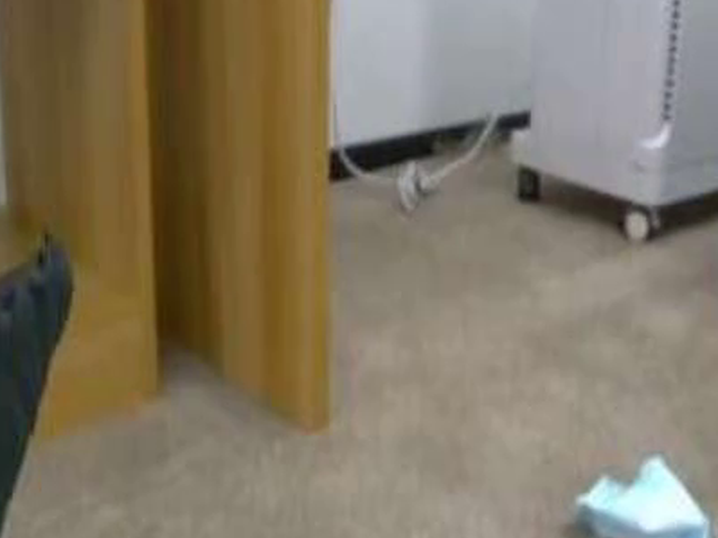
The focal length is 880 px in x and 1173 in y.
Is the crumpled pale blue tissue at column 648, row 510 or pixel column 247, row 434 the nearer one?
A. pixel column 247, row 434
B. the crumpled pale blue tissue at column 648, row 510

B

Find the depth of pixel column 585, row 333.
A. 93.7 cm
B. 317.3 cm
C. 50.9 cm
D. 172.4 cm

A

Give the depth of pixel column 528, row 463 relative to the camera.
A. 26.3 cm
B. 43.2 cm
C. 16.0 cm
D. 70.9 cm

D

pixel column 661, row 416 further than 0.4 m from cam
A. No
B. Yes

B

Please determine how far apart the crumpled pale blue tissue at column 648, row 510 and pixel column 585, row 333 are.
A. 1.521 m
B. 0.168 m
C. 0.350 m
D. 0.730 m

C

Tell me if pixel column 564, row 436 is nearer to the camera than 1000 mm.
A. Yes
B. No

A

